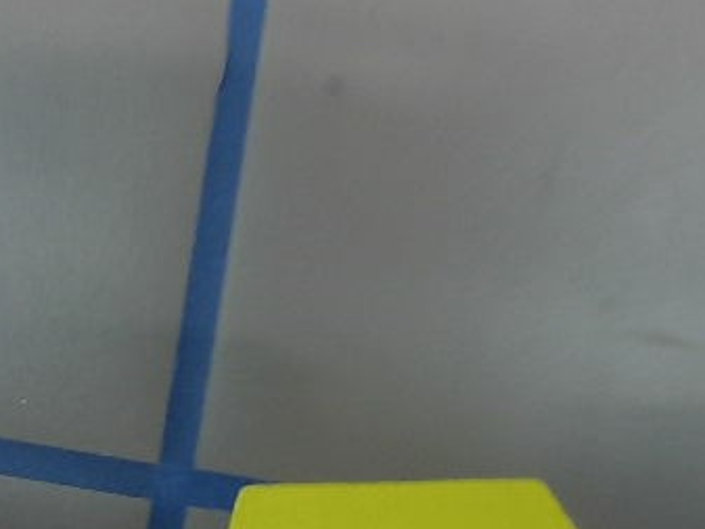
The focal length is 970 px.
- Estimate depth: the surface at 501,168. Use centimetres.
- About 29.0cm.
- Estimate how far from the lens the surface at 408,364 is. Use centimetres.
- About 29.1cm.
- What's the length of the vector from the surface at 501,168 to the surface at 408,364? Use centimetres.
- About 6.5cm.
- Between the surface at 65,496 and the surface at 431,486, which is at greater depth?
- The surface at 65,496.
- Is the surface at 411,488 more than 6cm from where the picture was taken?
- Yes.
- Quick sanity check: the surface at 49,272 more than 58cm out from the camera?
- No.
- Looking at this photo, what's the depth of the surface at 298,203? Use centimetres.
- About 29.0cm.
